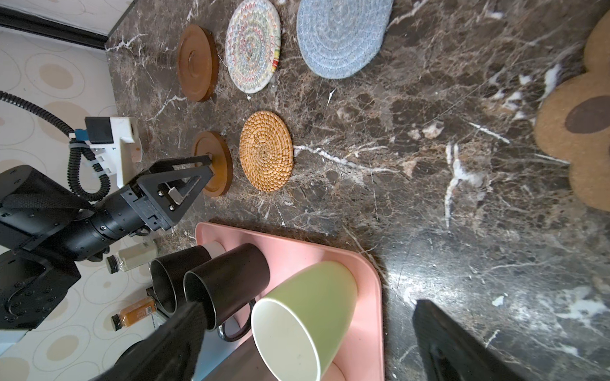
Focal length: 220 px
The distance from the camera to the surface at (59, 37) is 58 cm.
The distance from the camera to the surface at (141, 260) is 61 cm.
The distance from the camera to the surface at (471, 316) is 20 cm.
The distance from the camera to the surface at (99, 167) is 29 cm.
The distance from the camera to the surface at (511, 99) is 16 cm.
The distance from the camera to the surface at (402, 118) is 20 cm.
